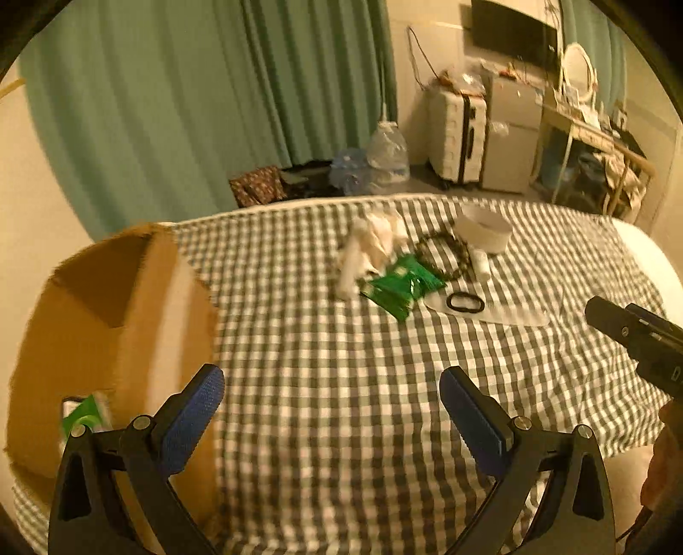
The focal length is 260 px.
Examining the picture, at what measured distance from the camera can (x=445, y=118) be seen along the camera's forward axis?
1.116 meters

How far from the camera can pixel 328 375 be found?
0.239 metres

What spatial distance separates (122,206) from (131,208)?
0.035 m

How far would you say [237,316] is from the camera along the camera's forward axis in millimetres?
297

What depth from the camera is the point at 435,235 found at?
320 mm

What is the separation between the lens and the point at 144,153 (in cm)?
59.5

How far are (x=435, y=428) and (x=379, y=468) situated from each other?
0.193 feet

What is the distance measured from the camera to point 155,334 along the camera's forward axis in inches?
6.20

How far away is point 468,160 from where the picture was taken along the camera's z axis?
126.6 centimetres

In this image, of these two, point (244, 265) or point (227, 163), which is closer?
point (244, 265)

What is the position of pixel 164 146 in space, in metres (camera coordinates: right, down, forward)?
(-0.582, -0.507, 0.672)

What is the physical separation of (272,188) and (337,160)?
1.365 ft

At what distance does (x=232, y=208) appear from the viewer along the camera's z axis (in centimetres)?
124.5

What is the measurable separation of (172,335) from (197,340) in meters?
0.043

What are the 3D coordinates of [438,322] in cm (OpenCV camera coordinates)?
(11.0, 3.2, 25.4)

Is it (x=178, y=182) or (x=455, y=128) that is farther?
(x=455, y=128)

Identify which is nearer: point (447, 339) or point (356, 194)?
point (447, 339)

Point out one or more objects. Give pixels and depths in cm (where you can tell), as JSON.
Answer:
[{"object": "cardboard box", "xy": [107, 324], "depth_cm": 28.4}, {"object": "clear comb", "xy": [508, 316]}, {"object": "green packet", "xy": [399, 286], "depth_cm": 27.0}, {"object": "bead bracelet", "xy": [444, 256]}, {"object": "black hair tie", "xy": [465, 303]}, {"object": "crumpled white tissue", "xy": [372, 243], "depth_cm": 29.2}]
